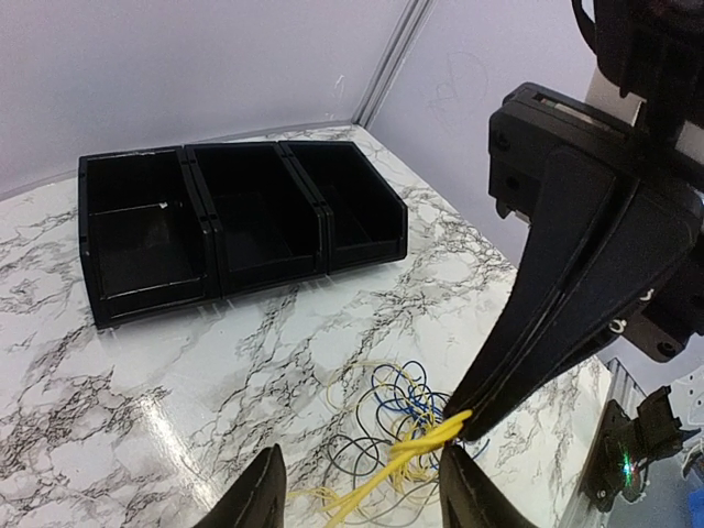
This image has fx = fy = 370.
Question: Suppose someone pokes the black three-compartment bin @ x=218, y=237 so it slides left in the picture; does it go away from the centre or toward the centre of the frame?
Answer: away from the centre

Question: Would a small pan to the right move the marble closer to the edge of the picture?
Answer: yes

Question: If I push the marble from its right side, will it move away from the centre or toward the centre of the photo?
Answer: away from the centre

